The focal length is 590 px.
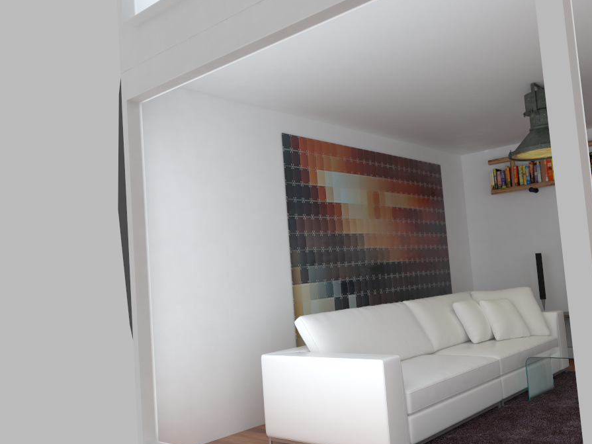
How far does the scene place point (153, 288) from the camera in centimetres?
388

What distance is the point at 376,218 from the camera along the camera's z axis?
5886mm

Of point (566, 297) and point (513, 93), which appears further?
point (566, 297)

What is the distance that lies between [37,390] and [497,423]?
342cm

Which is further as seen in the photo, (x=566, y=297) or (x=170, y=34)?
(x=566, y=297)

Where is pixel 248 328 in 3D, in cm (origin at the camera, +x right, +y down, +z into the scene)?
(-36, 81, 446)

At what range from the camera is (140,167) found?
3.68 meters

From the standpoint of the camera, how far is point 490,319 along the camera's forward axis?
5.15 metres

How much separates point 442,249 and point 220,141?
3.43 metres

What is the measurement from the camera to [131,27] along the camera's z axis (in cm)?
382

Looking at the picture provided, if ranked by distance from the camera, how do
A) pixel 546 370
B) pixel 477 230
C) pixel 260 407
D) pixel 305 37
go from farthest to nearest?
pixel 477 230 > pixel 546 370 > pixel 260 407 > pixel 305 37

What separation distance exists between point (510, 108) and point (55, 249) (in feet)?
13.9

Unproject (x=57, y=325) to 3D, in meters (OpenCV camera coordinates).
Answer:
(-1.98, 0.86, 4.90)

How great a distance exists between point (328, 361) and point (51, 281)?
269cm

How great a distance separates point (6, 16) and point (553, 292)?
6.13m

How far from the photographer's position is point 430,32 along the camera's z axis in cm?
355

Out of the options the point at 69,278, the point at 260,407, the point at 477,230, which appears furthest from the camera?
the point at 477,230

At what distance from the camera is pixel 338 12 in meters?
2.65

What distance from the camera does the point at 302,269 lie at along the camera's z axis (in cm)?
498

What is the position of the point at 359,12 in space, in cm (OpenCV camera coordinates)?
(35, -115, 322)

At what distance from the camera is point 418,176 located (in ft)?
21.7

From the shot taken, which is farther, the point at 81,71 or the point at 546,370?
the point at 81,71

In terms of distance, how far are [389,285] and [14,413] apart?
3.49 metres
